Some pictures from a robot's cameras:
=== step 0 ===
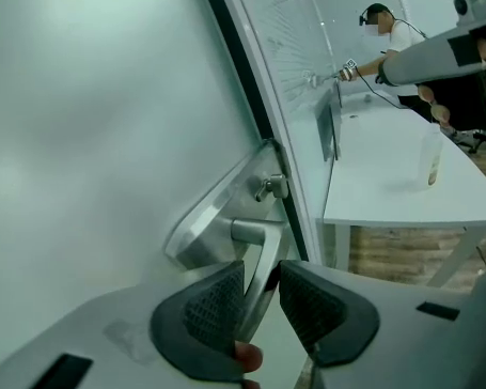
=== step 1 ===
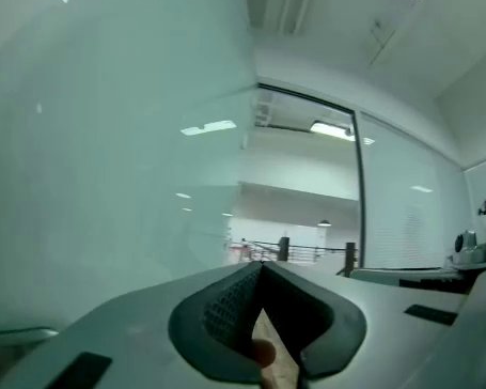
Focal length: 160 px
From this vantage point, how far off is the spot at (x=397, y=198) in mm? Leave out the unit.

963

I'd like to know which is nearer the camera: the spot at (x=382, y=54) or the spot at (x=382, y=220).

spot at (x=382, y=220)

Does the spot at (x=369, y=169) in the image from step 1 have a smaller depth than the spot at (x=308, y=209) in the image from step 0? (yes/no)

No

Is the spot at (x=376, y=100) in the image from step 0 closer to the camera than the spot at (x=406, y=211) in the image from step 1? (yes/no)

No

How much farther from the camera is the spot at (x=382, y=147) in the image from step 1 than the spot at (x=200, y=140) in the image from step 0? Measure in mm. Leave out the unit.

902

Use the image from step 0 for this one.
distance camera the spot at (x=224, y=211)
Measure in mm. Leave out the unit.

143

